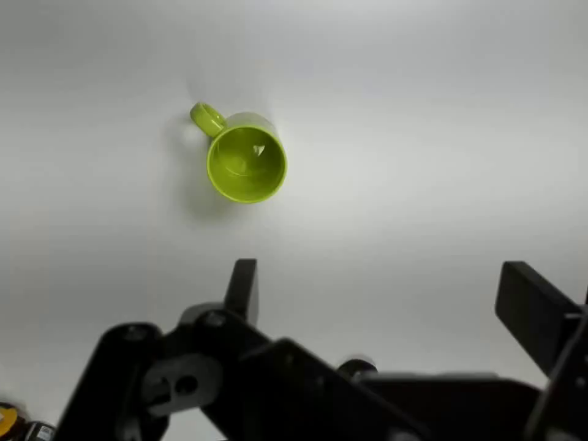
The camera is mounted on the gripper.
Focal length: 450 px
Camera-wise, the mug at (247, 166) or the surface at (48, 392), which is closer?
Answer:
The mug at (247, 166).
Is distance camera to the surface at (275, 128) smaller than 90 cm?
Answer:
Yes.
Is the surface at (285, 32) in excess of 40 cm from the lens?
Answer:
Yes.
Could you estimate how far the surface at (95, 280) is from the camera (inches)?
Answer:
24.0 in.
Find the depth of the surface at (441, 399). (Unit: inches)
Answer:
3.5 in.
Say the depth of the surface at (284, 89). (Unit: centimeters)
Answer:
54.2 cm.
